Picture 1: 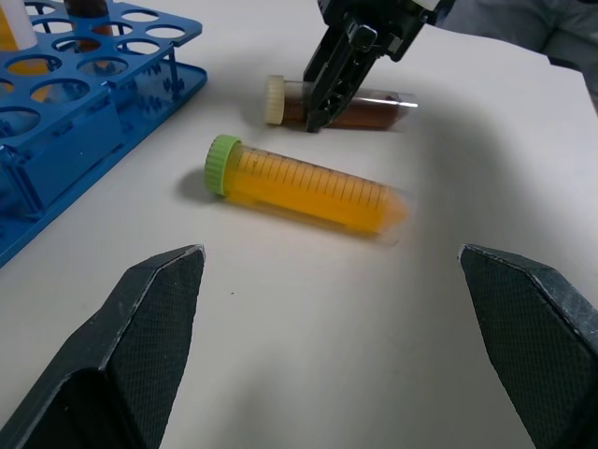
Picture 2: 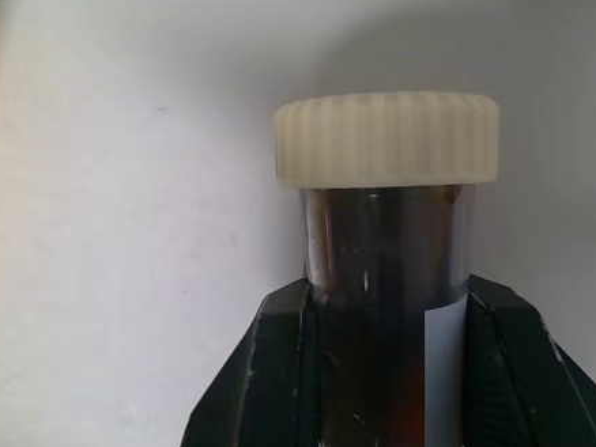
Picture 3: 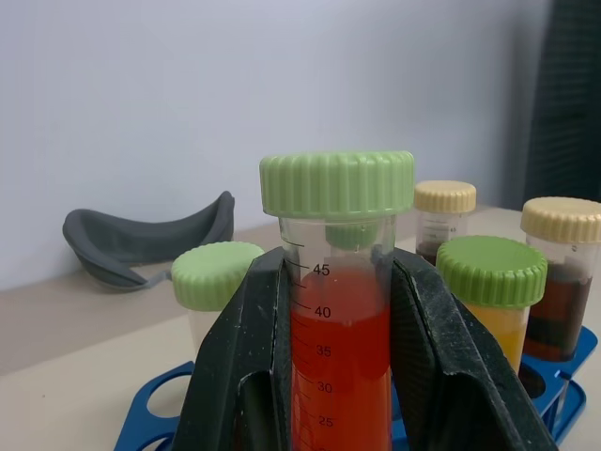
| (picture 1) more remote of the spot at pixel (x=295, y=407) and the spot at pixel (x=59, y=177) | The spot at pixel (x=59, y=177) |
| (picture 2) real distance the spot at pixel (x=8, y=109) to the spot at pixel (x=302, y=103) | 6cm |
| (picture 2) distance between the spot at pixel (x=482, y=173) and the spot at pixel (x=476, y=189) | 2cm |
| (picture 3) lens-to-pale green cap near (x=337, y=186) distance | 7cm |
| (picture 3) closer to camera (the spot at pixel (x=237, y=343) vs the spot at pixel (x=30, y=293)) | The spot at pixel (x=237, y=343) |
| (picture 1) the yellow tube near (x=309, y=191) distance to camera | 20cm |
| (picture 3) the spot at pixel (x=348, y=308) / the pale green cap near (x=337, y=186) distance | 3cm |
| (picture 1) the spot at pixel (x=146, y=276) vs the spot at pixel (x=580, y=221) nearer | The spot at pixel (x=146, y=276) |
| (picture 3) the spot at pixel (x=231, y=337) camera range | 6cm |
